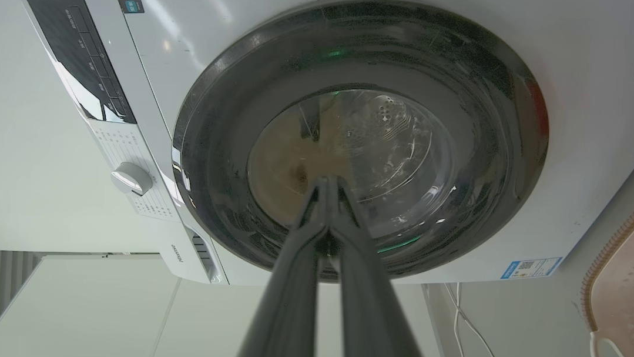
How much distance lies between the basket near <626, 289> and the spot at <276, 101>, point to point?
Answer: 0.56 m.
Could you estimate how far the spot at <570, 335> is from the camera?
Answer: 0.59 m.
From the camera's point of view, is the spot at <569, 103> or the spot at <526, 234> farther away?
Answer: The spot at <526, 234>.
